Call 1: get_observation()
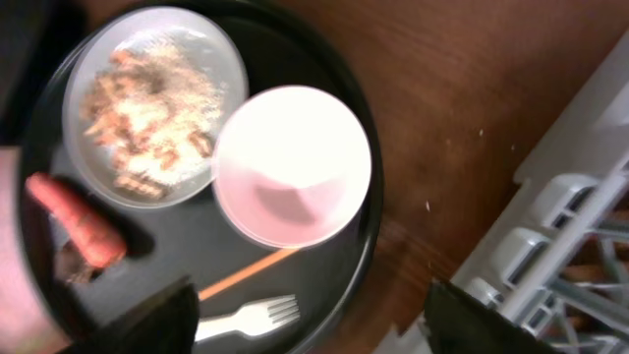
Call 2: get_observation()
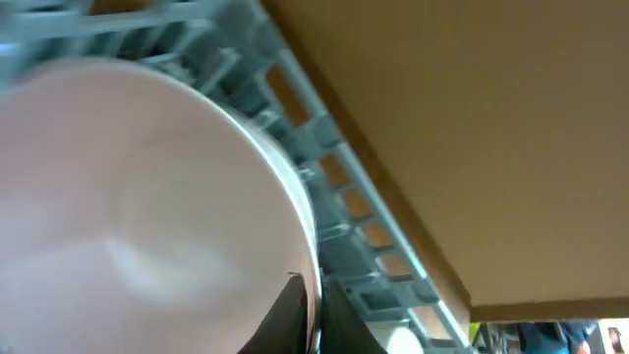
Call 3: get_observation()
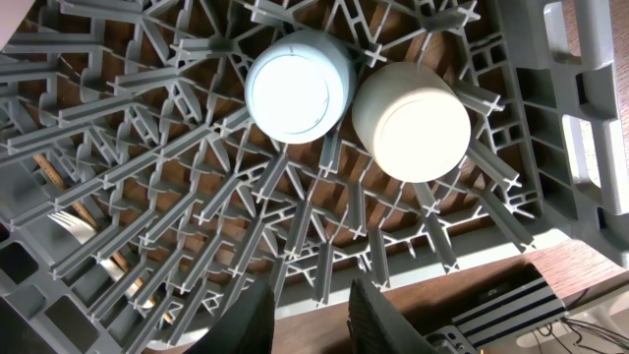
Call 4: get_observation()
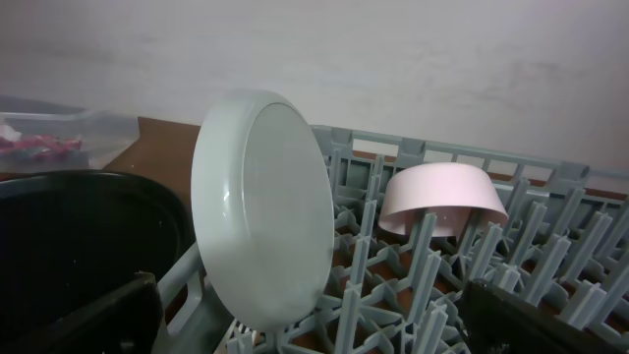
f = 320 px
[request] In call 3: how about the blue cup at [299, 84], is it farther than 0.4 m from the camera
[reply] no
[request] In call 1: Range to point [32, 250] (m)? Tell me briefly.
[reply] It's about 0.315 m away.
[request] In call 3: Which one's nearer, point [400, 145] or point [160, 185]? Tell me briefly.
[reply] Should be point [400, 145].
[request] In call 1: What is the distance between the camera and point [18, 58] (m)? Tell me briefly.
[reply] It's about 0.295 m away.
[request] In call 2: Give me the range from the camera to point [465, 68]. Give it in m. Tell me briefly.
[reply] Somewhere near 0.385 m.
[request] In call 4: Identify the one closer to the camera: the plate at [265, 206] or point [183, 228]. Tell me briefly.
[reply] The plate at [265, 206] is in front.
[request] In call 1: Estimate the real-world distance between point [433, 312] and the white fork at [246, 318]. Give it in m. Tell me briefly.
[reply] That's roughly 0.220 m.
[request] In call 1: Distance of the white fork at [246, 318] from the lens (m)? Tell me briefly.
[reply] About 0.271 m from the camera.
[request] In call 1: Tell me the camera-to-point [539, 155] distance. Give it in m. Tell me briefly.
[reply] It's about 0.235 m away.
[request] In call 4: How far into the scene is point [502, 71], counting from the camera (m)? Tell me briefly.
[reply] Depth: 0.504 m.
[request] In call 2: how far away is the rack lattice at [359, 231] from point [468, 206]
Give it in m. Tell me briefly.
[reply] Roughly 0.262 m.
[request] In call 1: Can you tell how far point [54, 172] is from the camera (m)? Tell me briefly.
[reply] Depth: 0.332 m.
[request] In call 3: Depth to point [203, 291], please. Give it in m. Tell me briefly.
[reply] The camera is 0.354 m from point [203, 291].
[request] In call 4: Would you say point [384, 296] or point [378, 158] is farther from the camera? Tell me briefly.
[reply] Point [378, 158] is further away.
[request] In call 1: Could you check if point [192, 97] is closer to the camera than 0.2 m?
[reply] no
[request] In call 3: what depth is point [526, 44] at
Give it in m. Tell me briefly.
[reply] I'd say 0.218 m.
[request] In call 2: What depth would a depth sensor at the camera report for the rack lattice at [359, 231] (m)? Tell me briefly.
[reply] It's about 0.330 m away.
